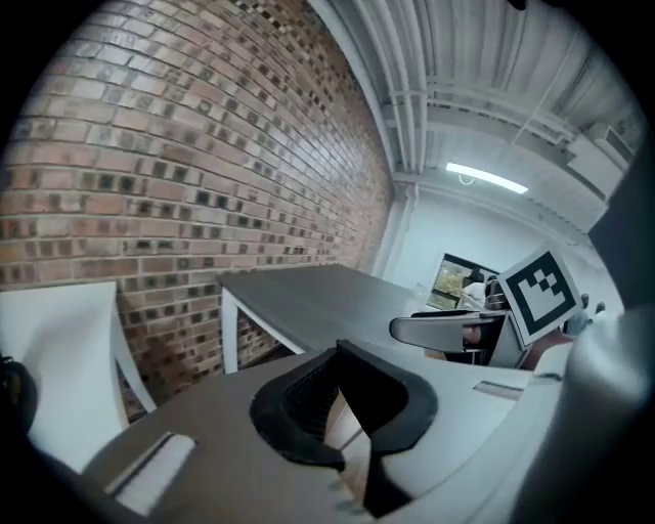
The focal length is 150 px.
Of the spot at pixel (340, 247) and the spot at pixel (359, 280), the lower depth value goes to the spot at pixel (359, 280).
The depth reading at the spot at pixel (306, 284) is 77.2 cm.
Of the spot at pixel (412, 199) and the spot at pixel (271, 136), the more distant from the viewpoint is the spot at pixel (412, 199).
